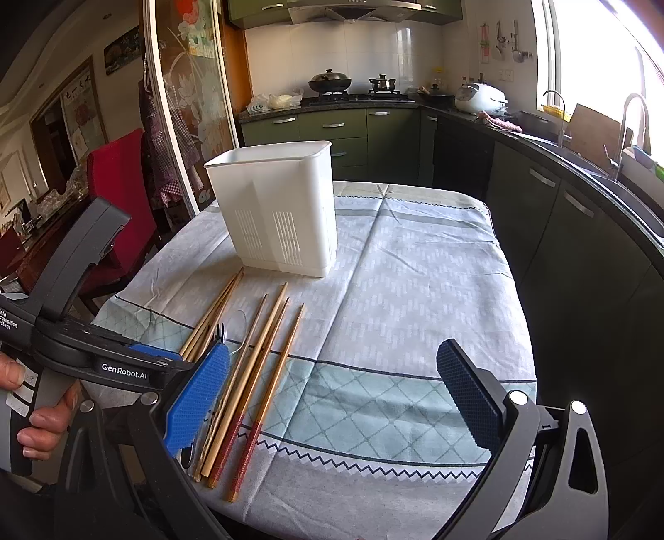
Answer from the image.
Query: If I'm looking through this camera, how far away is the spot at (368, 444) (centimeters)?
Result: 17.4 cm
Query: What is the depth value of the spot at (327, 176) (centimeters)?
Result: 25.7 cm
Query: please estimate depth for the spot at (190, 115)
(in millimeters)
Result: 878 mm
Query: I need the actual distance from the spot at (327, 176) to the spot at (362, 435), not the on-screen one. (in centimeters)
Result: 25.0 cm
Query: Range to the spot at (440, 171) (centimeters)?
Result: 139.8 cm
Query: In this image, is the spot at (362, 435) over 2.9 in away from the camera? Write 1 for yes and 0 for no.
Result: 1
